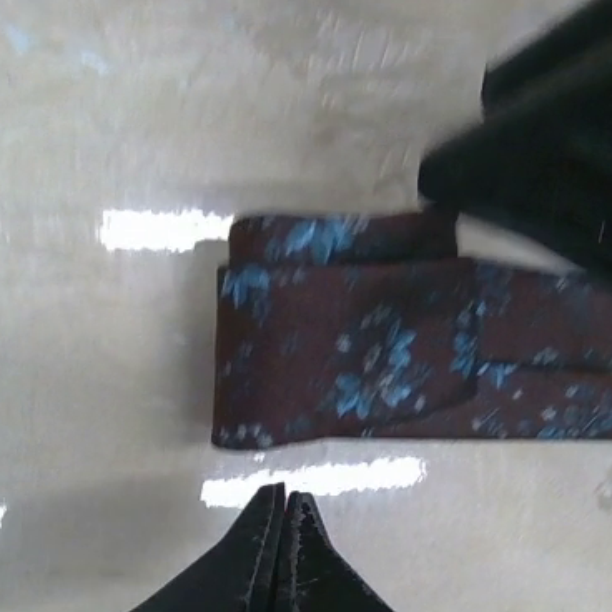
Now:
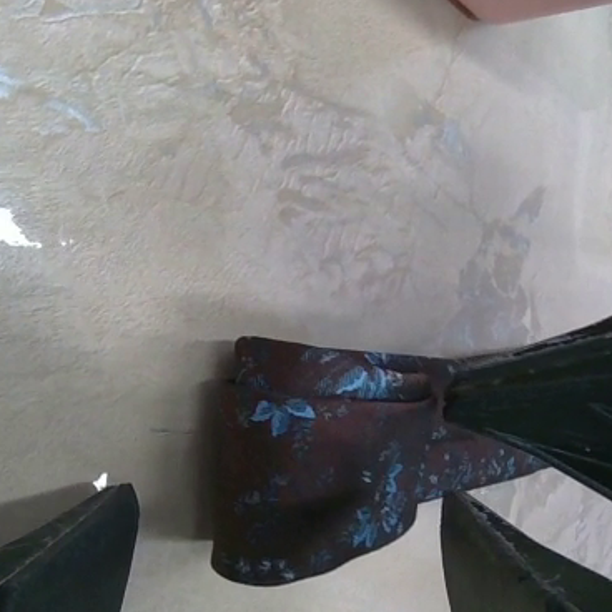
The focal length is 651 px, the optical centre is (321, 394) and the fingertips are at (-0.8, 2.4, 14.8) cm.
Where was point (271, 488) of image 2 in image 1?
[239, 357]
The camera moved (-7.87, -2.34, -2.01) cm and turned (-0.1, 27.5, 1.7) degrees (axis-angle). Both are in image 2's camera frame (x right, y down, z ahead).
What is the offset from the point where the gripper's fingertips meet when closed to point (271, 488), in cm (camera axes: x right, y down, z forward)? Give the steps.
Same point in image 1: (239, 357)
Lens distortion: small
With the camera's turn undone = (239, 357) rotated by (0.1, -27.5, -1.7) degrees = (-131, 356)
Parallax in x = -131 - 271 = -402 px
Pixels from centre = -131 - 321 = -452 px
Depth = (focal length * move right - pixels from centre * move ahead) / parallax = (651 * (-7.87) - (-452) * (-2.01)) / (-402) = (-5123.37 - 908.52) / (-402) = -6031.89 / (-402) = 15.0 cm
Right of the camera = (x - centre x) * depth / focal length = (271 - 321) * 15.0 / 651 = -1.2 cm
Down from the camera = (y - centre y) * depth / focal length = (488 - 394) * 15.0 / 651 = 2.2 cm
From the fingertips = (right, down, depth) - fingertips = (-1.2, 2.2, 15.0) - (-0.8, 2.4, 14.8) = (-0.4, -0.2, 0.2) cm
Between the fingers? yes
